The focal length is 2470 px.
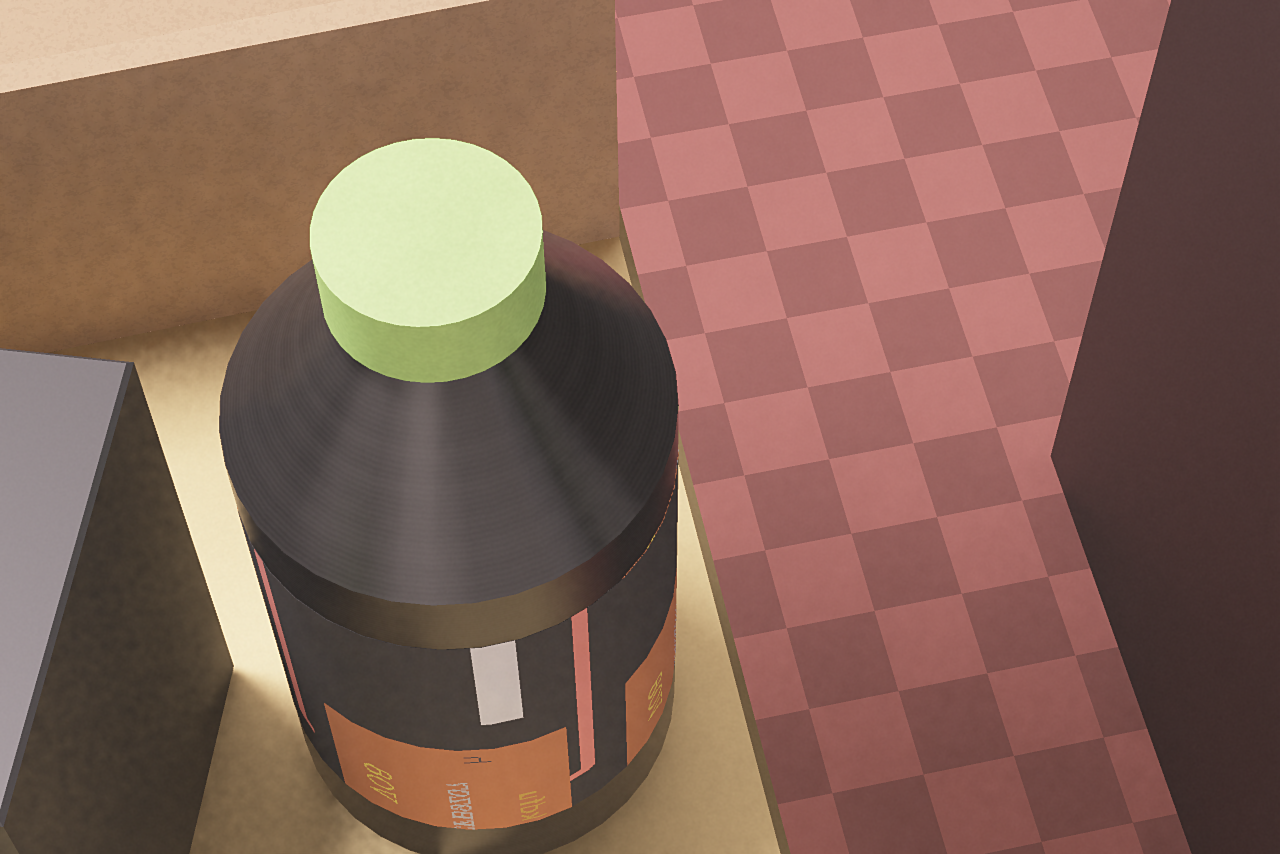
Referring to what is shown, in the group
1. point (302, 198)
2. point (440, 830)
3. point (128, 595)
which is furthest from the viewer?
point (302, 198)

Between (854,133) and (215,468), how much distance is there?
3.959 feet

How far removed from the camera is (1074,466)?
1.45 m

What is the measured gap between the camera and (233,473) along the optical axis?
0.35m

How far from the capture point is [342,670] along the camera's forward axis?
0.36 metres

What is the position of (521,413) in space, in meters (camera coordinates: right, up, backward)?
(-0.016, 0.002, -0.329)

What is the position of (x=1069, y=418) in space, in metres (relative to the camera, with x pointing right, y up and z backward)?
(0.251, 0.005, -1.439)

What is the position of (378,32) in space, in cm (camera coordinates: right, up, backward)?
(-4.4, 6.7, -41.7)

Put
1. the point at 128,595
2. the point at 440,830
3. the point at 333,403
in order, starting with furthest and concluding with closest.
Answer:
the point at 440,830
the point at 128,595
the point at 333,403

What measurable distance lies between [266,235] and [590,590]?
0.456 ft

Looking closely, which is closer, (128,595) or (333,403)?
(333,403)

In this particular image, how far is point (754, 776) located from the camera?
424mm

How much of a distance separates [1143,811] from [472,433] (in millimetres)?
1111

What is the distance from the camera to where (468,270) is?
0.31 metres

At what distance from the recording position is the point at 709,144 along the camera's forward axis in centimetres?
162.2

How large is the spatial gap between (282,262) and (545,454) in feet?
0.48

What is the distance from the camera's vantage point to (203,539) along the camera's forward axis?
44.9cm

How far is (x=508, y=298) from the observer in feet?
1.03

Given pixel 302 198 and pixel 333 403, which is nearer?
pixel 333 403

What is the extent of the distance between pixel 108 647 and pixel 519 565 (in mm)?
64

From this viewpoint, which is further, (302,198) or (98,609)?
(302,198)

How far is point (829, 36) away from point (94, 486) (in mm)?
1373

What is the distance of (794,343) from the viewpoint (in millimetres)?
1539
